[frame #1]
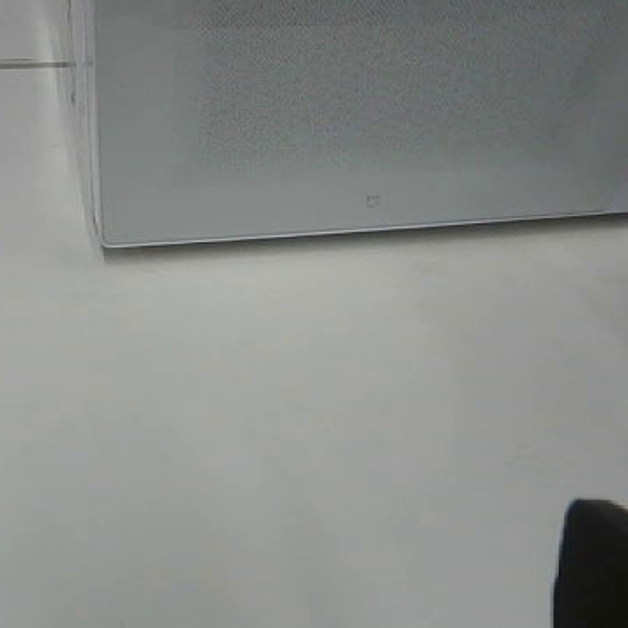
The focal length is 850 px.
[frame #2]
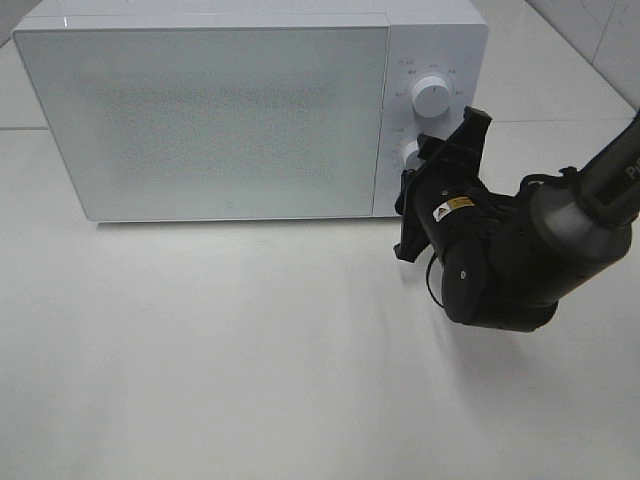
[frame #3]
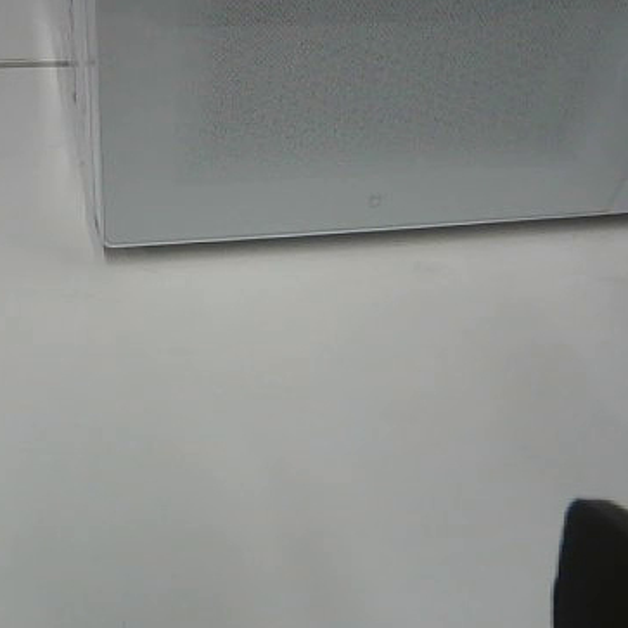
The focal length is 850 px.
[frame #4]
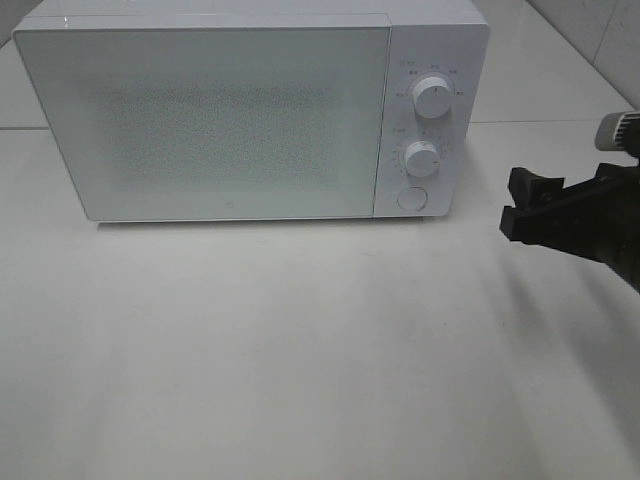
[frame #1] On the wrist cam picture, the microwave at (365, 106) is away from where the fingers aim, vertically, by 0.035m up.
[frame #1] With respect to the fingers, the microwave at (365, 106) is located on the right.
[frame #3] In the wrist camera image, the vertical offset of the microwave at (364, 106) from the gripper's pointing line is 0.035m up.
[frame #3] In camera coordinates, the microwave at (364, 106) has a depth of 0.491m.
